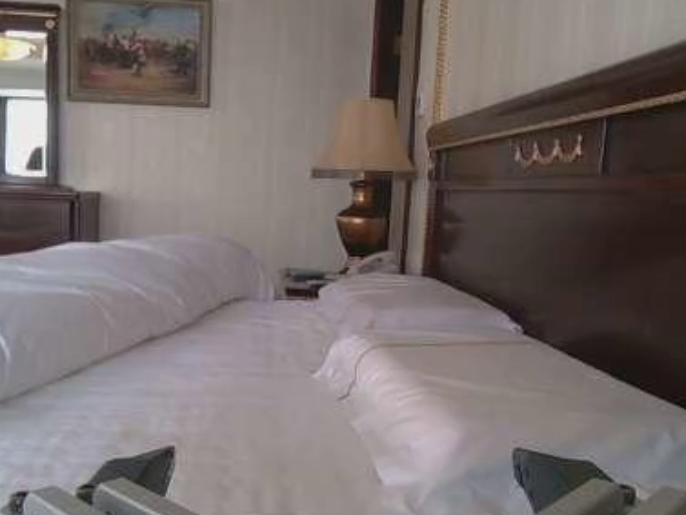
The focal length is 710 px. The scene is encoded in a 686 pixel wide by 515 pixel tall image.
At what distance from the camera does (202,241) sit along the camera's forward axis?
2041 millimetres

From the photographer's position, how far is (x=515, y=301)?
1.771 metres

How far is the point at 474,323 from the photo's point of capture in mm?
1679

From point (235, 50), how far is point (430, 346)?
3.281 meters

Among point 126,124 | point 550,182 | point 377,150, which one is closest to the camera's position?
point 550,182

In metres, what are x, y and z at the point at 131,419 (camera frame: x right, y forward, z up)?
(-0.335, 1.105, -0.257)

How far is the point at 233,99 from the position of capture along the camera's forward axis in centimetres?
417.9

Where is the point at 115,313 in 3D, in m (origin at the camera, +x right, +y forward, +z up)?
(-0.481, 1.483, -0.120)

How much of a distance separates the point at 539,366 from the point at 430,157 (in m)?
1.514

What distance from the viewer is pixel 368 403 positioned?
3.673ft

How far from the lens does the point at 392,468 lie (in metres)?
0.879

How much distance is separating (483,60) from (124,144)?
2.533 m

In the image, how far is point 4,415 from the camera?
1075mm

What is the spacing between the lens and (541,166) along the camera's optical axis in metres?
1.639

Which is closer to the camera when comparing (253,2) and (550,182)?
(550,182)

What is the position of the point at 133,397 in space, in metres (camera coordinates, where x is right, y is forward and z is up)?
(-0.366, 1.222, -0.246)

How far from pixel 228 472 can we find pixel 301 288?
65.65 inches

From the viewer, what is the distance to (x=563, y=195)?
1536 millimetres

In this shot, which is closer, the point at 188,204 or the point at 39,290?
the point at 39,290

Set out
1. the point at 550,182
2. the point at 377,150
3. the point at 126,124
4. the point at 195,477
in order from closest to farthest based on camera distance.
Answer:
1. the point at 195,477
2. the point at 550,182
3. the point at 377,150
4. the point at 126,124

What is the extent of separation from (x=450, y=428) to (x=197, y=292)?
1.174m

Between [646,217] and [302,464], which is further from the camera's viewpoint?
[646,217]

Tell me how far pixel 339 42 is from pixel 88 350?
126.95 inches
